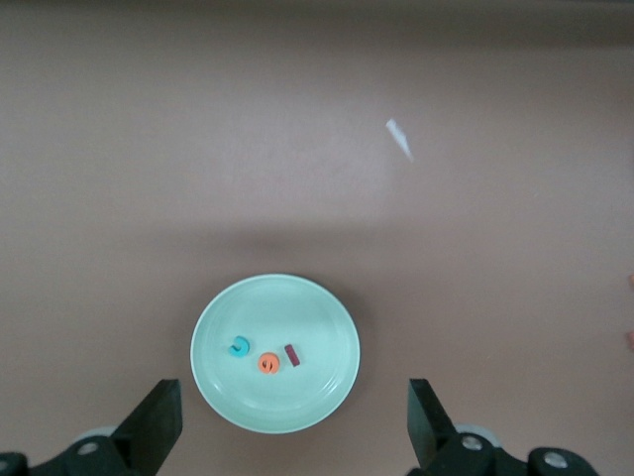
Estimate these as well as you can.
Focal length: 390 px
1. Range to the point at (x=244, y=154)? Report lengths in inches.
That's 17 inches.
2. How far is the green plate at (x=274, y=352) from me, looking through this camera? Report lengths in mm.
Roughly 468 millimetres.
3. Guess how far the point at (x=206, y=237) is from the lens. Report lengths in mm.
The camera is 451 millimetres from the point at (x=206, y=237).
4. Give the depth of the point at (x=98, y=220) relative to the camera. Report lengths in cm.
That's 44 centimetres.
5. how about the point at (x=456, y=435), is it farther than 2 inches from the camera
Yes
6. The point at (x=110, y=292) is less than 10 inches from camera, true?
No
